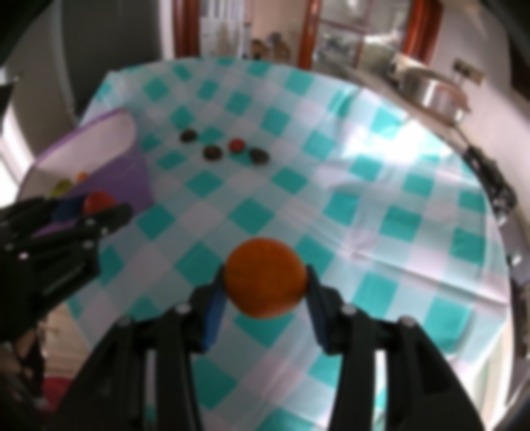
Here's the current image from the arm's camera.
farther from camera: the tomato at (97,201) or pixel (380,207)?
That would be pixel (380,207).

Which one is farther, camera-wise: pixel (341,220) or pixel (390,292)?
It would be pixel (341,220).

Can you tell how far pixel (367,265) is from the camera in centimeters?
Its depth is about 27.3 cm.

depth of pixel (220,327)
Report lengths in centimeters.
About 22.4 cm from the camera.

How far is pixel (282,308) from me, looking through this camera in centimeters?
Estimated at 9.5 cm.

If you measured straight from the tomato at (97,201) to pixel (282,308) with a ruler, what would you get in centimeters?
About 17.1 cm, straight-line.

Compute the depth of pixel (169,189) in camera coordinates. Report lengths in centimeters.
34.6 cm, roughly.

